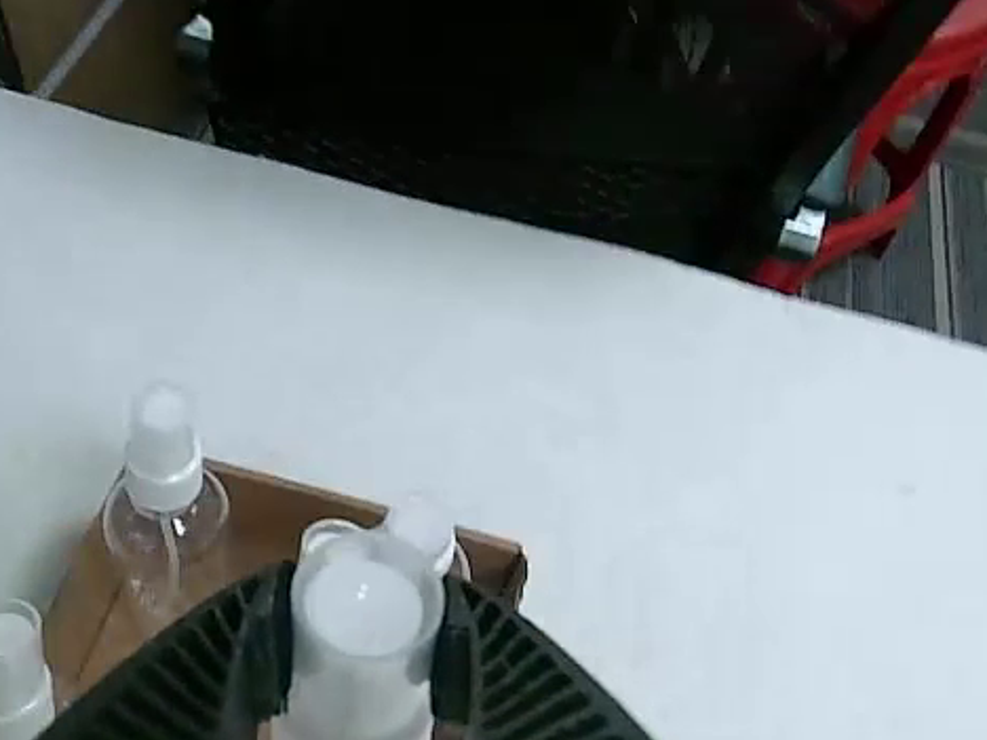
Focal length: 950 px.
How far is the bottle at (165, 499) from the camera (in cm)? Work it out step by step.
True size ≈ 3.8 cm
Edges: (114, 485), (226, 517)
Apparent size = √((226 − 114)² + (517 − 485)²) = 116 px
Depth = focal length × true size ÷ apparent size = 950 × 3.8 ÷ 116 = 31.1 cm
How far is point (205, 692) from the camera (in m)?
0.11
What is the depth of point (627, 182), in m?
0.68
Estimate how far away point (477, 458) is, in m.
0.46
